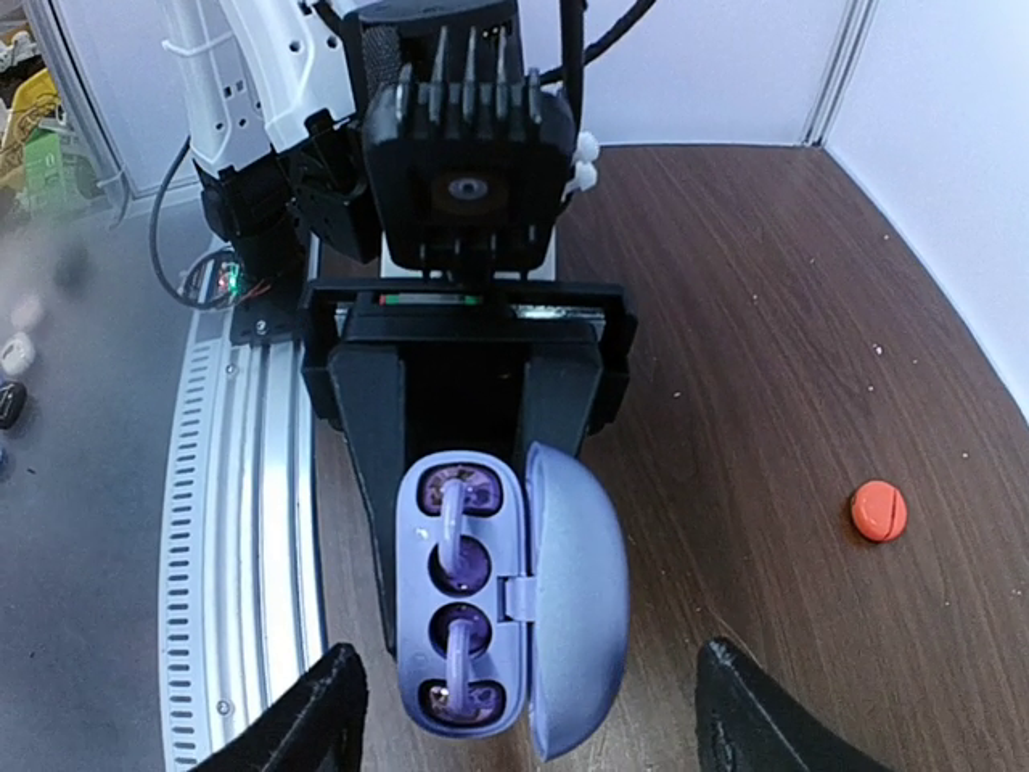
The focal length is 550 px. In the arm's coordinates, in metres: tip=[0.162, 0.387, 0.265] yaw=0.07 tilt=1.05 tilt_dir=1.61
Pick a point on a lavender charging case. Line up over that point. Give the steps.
Lavender charging case: pixel (552, 602)
Where the gripper would land: (531, 674)
Offset right in the picture ≈ 0.004 m
Offset up in the picture ≈ 0.012 m
Picture right, in the arm's axes = (cos(yaw), sin(yaw)) = (cos(0.07), sin(0.07)) = (0.998, 0.070)
Picture up, in the arm's axes = (-sin(yaw), cos(yaw)) = (-0.070, 0.998)
Move = offset right · picture right + offset up · picture up = 0.004 · (0.998, 0.070) + 0.012 · (-0.070, 0.998) = (0.003, 0.012) m
Target = tip + move = (0.162, 0.387) + (0.003, 0.012) = (0.165, 0.399) m
Distance to move = √(0.003² + 0.012²) = 0.012 m
Already lined up (within 0.02 m)? 0.012 < 0.02, so yes
